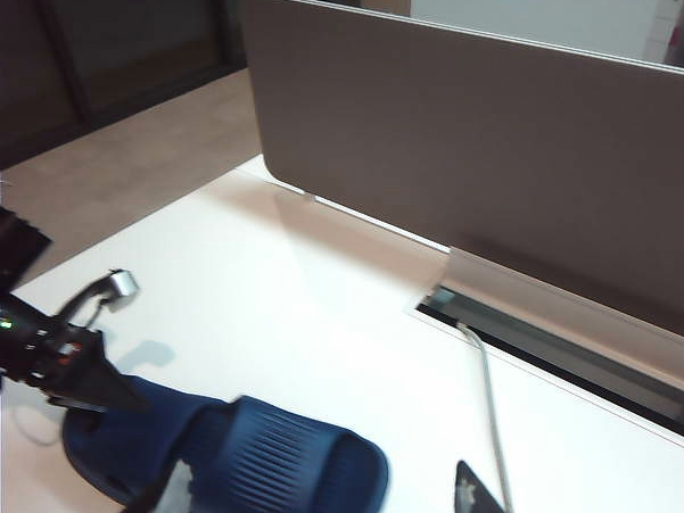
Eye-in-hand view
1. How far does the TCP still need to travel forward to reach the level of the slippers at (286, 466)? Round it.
23 centimeters.
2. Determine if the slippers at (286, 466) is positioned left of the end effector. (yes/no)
Yes.
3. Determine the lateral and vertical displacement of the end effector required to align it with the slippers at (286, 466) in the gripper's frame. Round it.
7 centimeters left, then 30 centimeters down.
